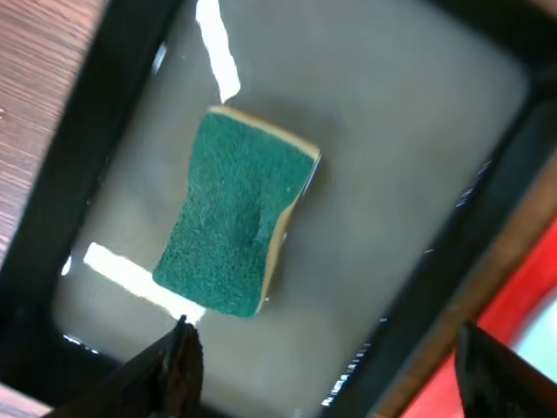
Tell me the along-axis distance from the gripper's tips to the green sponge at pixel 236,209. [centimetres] Around 8.5 cm forward.
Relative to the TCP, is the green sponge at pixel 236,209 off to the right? no
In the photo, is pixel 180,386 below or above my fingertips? In the photo, pixel 180,386 is below the fingertips.
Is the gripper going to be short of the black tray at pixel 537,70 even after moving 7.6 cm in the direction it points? yes
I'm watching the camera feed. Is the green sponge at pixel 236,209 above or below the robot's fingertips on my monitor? The green sponge at pixel 236,209 appears above the robot's fingertips in the picture.
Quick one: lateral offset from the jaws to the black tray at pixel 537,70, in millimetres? About 99 mm to the right, I think.
